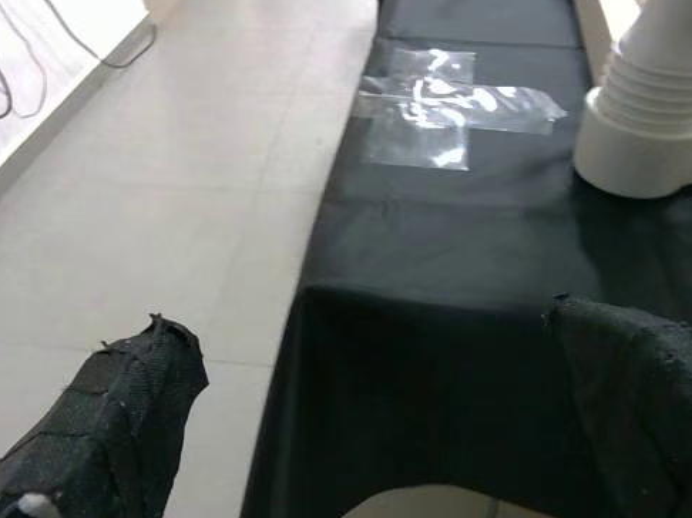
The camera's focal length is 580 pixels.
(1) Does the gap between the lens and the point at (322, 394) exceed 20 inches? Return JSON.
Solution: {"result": false}
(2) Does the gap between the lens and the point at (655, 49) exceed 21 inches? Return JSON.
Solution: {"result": false}
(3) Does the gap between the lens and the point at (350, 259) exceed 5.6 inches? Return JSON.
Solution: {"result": true}
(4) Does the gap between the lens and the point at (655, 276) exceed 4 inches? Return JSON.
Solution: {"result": true}
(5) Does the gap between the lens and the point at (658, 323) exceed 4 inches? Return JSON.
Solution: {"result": false}
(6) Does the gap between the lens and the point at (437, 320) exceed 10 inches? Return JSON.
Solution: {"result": false}
